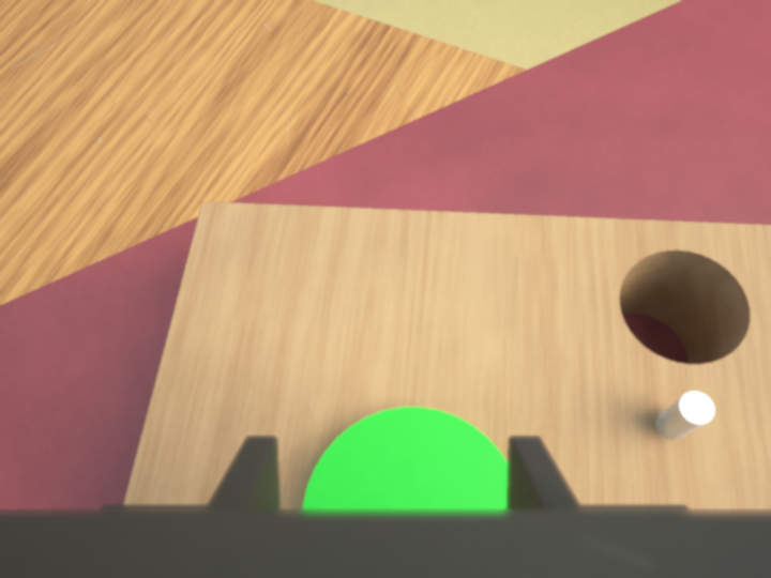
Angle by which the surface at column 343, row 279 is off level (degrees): 0
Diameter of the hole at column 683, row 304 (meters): 0.03
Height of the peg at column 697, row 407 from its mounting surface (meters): 0.02
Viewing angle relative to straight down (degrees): 25
